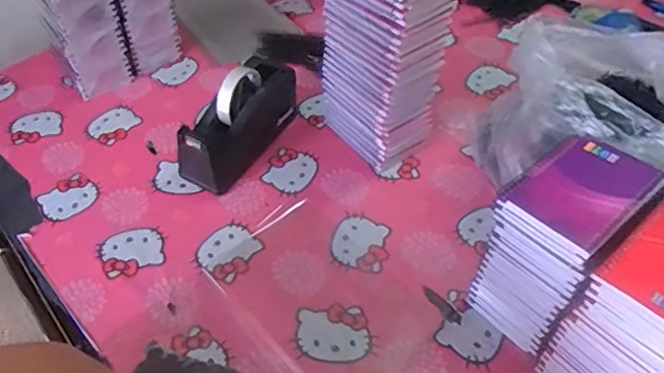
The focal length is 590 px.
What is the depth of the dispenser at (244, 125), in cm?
83.7
